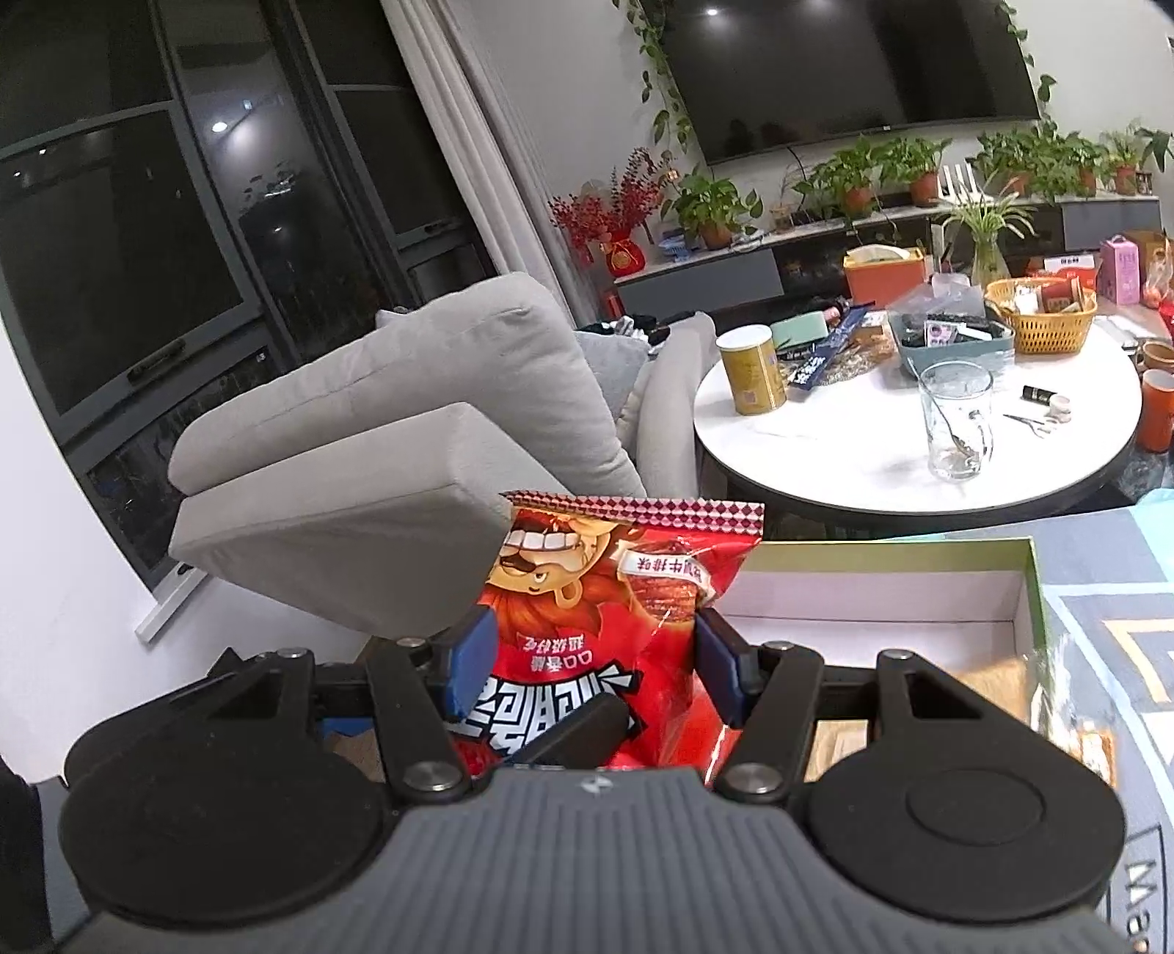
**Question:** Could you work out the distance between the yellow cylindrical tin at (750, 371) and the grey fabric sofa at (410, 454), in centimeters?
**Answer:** 51.8cm

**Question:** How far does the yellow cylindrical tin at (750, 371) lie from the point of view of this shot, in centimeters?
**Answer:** 73.9cm

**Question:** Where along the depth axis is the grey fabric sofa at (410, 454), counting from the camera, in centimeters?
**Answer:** 39.1cm

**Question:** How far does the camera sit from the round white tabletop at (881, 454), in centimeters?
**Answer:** 58.0cm

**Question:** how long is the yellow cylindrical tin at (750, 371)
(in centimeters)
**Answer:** 13.0cm

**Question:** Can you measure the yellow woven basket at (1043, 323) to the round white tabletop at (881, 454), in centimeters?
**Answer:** 36.2cm

